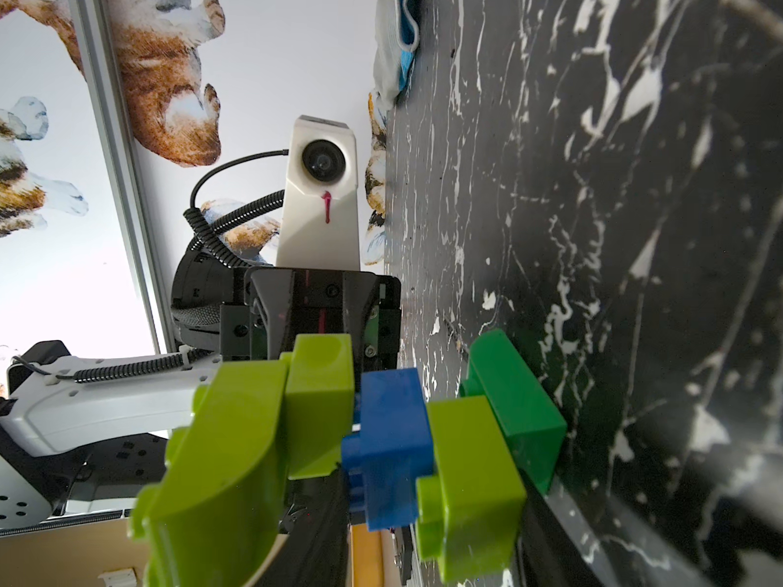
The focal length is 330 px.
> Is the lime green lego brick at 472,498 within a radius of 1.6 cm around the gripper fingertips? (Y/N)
N
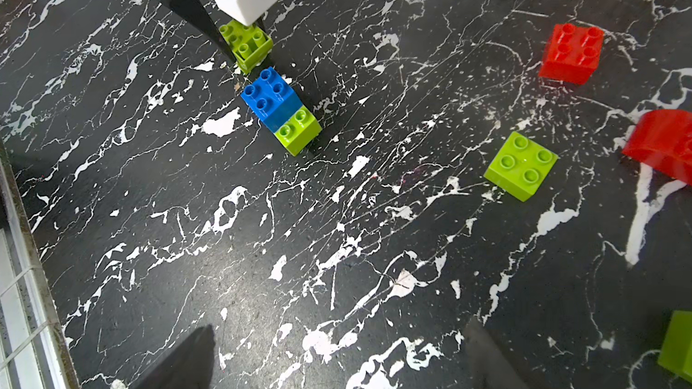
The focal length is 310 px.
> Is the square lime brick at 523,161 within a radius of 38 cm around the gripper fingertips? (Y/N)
Y
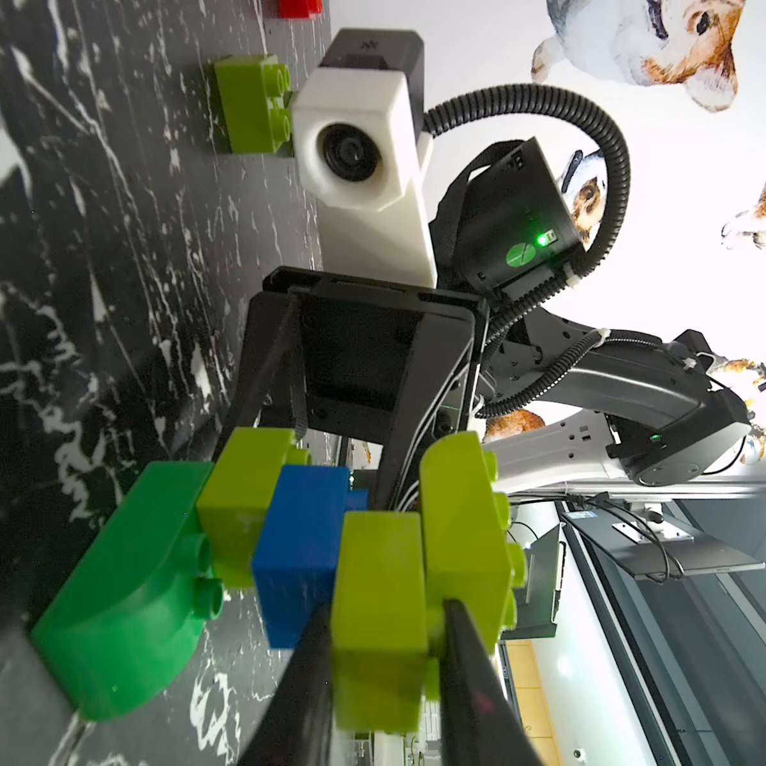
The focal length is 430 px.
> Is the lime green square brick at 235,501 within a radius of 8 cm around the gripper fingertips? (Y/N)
Y
